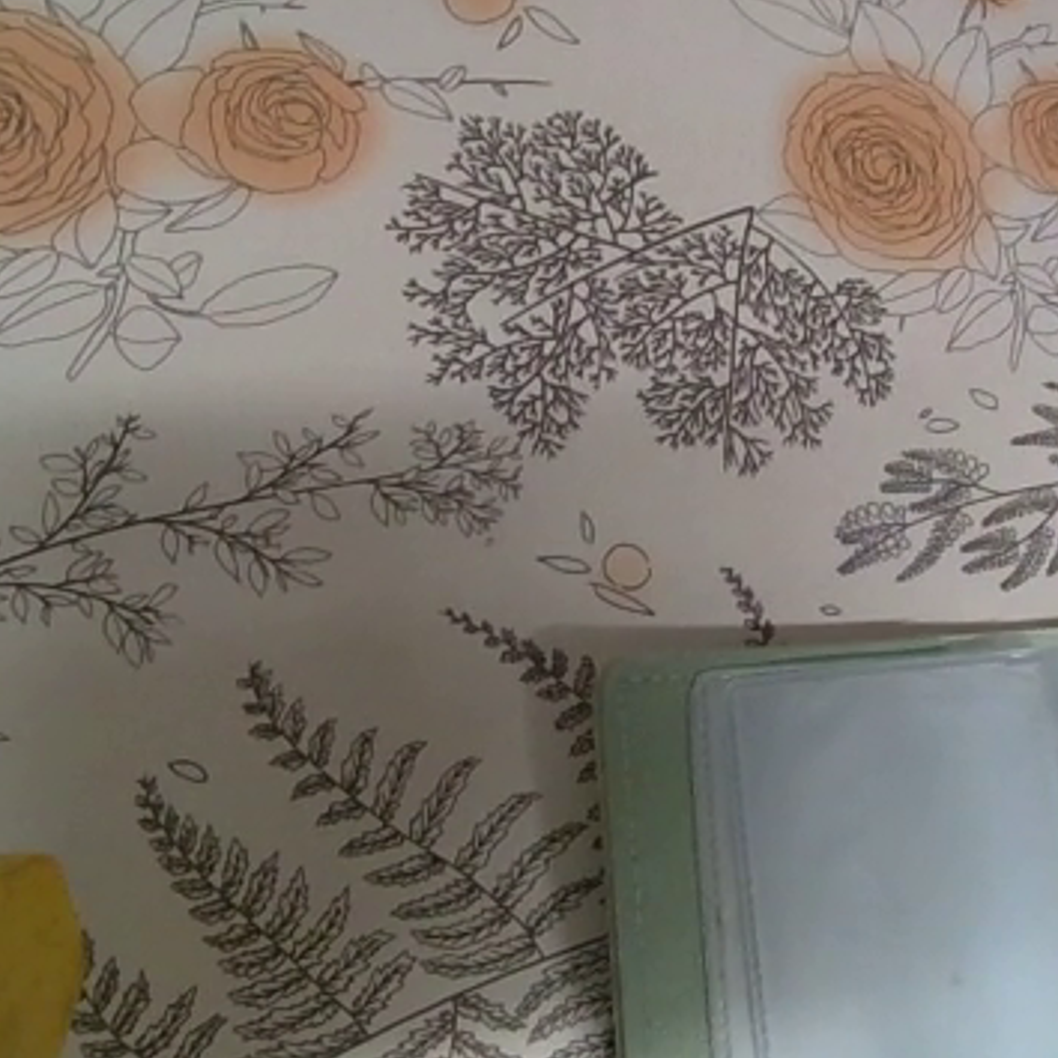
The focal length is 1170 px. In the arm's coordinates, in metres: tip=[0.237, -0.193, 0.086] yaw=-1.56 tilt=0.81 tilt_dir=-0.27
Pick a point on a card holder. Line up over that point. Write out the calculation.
Card holder: pixel (966, 847)
Where the gripper would land: (504, 882)
Offset right in the picture: about 0.067 m
Offset up in the picture: about 0.003 m
Picture right, in the arm's axes = (cos(yaw), sin(yaw)) = (cos(-1.56), sin(-1.56)) = (0.011, -1.000)
Picture up, in the arm's axes = (-sin(yaw), cos(yaw)) = (1.000, 0.011)
Move = offset right * picture right + offset up * picture up = 0.067 * (0.011, -1.000) + 0.003 * (1.000, 0.011) = (0.004, -0.067) m
Goal = tip + move = (0.237, -0.193) + (0.004, -0.067) = (0.241, -0.260) m
Length of the move = sqrt(0.004^2 + (-0.067)^2) = 0.067 m
Lined up before moving (within 0.02 m)? 0.067 >= 0.02, so no
